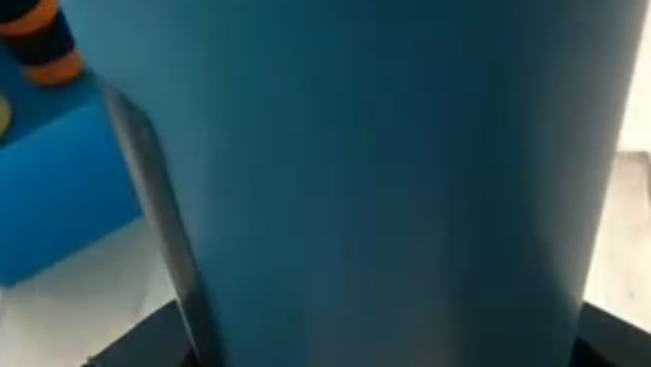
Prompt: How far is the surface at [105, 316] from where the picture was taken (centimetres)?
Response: about 25.2 centimetres

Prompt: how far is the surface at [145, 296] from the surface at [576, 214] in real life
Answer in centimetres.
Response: about 21.4 centimetres

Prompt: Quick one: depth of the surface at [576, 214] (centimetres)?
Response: about 6.1 centimetres

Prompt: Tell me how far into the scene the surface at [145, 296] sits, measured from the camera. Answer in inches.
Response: about 10.0 inches

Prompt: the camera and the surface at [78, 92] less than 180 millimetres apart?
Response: no

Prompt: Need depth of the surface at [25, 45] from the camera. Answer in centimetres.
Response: about 29.4 centimetres

